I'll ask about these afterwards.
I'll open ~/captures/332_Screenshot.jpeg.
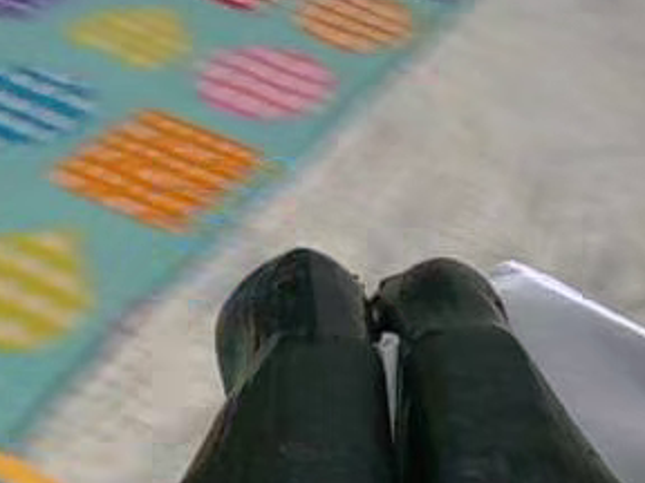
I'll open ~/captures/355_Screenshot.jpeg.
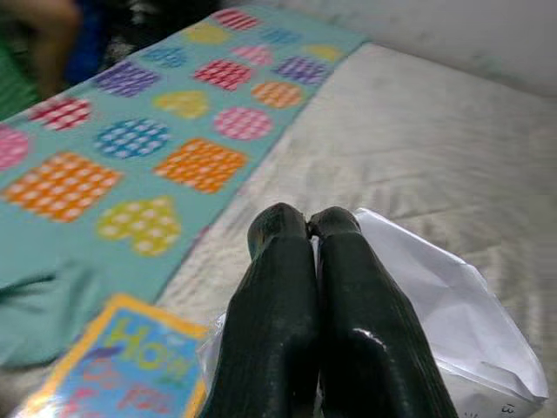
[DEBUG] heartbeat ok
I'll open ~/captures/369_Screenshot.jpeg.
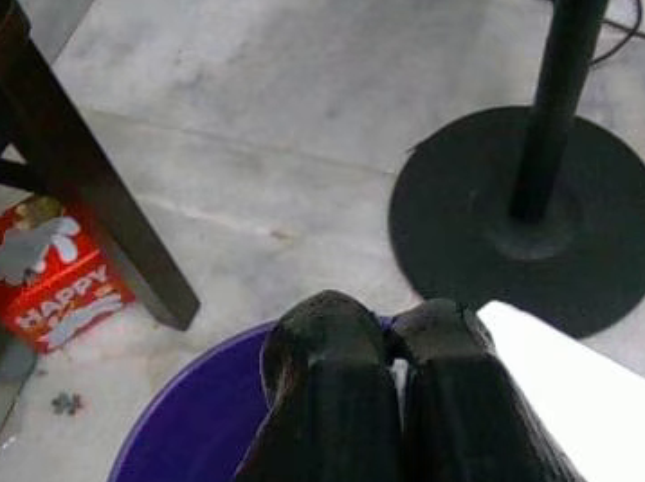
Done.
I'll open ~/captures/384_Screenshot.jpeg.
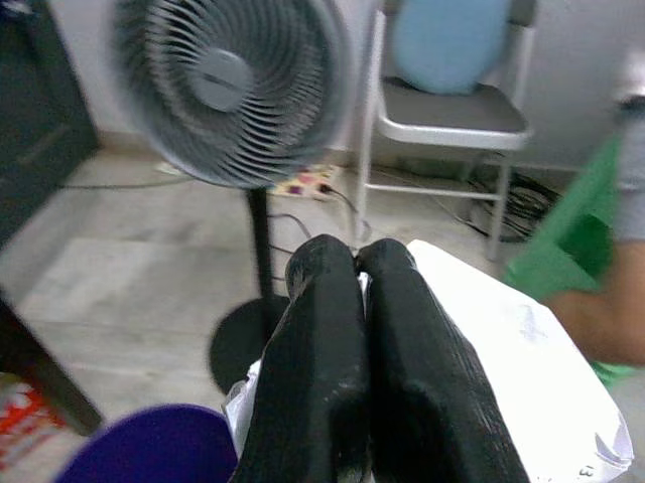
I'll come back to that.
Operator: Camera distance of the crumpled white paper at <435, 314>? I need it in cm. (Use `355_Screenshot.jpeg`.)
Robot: 10.1
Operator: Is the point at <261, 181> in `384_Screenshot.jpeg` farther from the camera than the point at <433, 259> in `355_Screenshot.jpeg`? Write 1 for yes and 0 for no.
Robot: 1
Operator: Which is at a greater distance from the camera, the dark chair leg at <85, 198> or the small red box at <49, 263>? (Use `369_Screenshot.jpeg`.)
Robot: small red box
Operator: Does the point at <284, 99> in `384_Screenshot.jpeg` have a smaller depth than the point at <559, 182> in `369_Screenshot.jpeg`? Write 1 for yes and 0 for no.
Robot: 1
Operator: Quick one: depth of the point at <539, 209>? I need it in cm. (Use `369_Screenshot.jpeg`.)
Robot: 74.9
